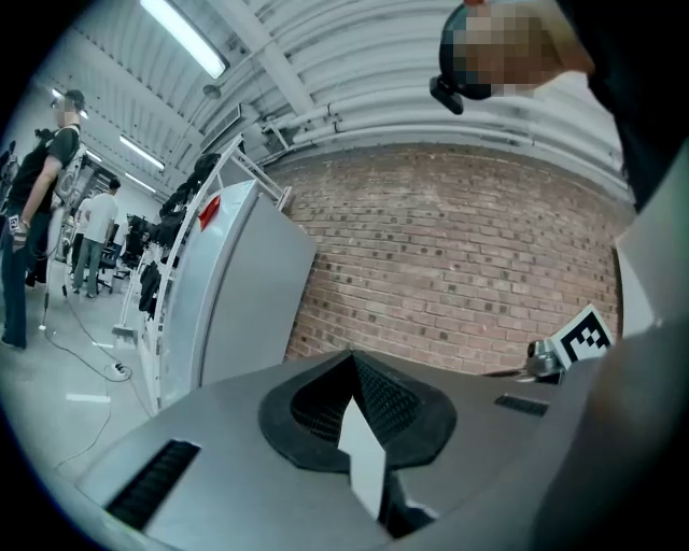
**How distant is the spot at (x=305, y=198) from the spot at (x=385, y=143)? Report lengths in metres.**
0.849 metres

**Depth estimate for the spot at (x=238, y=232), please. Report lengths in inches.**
20.4 inches

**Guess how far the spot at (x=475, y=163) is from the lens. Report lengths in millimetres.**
830 millimetres

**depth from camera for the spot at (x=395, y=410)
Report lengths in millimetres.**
64 millimetres

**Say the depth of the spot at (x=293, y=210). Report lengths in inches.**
50.9 inches

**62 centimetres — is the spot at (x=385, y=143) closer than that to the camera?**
nope

